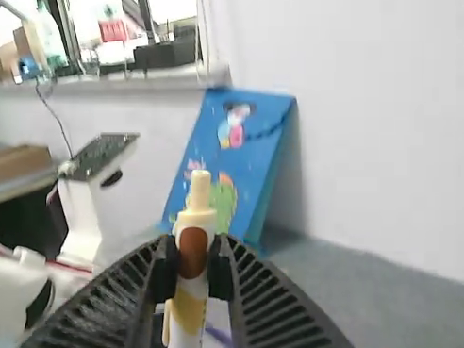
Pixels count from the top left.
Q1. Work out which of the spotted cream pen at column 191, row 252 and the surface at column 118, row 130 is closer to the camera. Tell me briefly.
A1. That would be the spotted cream pen at column 191, row 252.

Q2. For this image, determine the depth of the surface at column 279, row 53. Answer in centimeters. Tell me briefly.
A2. I'd estimate 62.1 cm.

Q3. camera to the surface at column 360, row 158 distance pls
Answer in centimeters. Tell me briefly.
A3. It's 57.9 cm away.

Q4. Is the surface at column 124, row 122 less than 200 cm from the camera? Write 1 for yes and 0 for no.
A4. 1

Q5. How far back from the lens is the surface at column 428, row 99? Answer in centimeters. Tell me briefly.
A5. Approximately 49.2 cm.

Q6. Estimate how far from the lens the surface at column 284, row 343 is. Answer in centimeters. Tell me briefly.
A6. The depth is 8.5 cm.

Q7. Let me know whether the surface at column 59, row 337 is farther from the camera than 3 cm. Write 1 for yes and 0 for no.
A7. 1

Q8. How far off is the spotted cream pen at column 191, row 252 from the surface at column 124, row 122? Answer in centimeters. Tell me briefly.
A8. 96.4 cm

